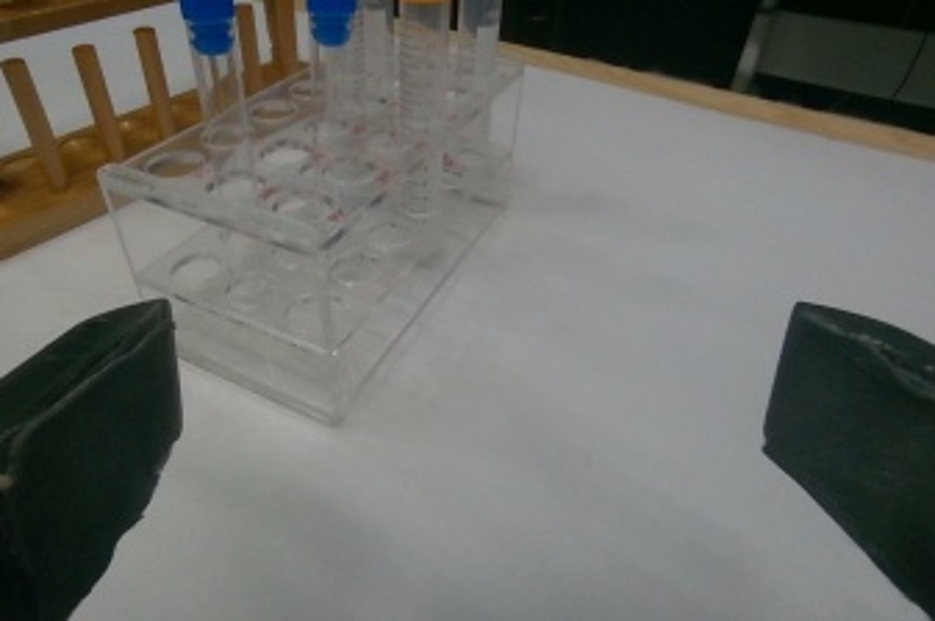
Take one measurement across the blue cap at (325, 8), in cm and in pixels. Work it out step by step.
True size ≈ 1.4 cm
Opposite edges: (309, 8), (356, 8)
Apparent size = 356 - 309 = 47 px
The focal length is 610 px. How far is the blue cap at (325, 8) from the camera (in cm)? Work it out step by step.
Distance from the camera = focal length · true size / apparent size = 610 · 1.4 / 47 = 18.2 cm
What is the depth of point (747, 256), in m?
0.27
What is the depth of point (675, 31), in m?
1.94
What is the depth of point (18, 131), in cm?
36.7
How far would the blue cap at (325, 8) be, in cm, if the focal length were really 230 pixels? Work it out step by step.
Distance from the camera = focal length · true size / apparent size = 230 · 1.4 / 47 = 6.9 cm
